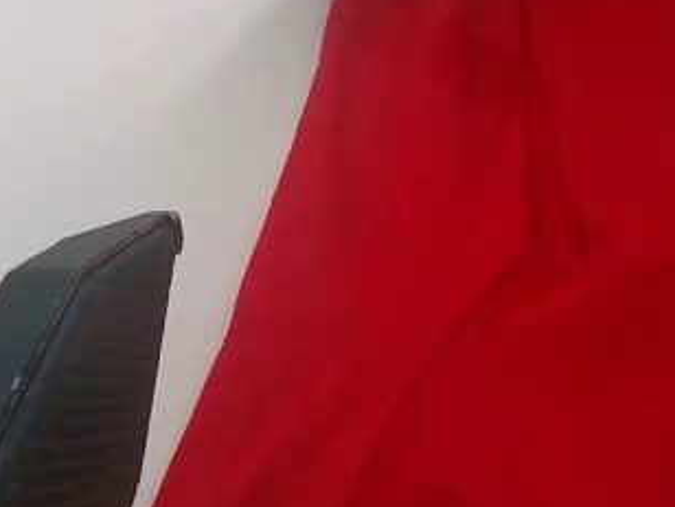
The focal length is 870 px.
Estimate the camera's range to the spot at pixel <439, 20>. Roughly is fine. Answer: Looks like 0.33 meters.
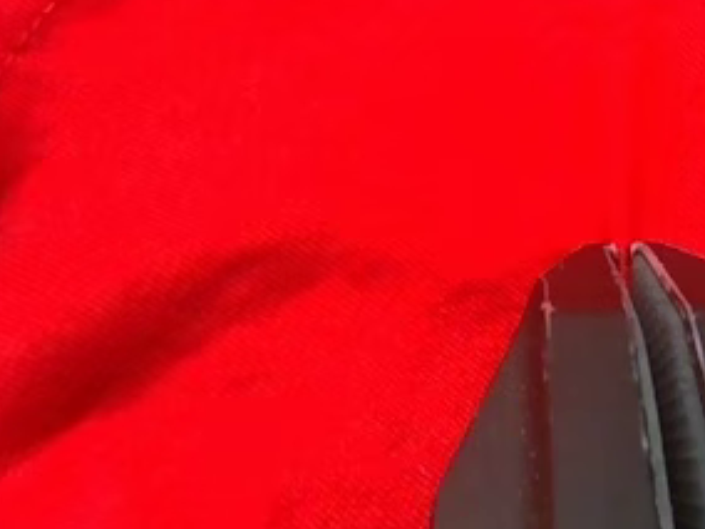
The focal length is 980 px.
Estimate the camera's range to the spot at pixel <60, 239>. Roughly is fine. Answer: Looks like 0.10 meters.
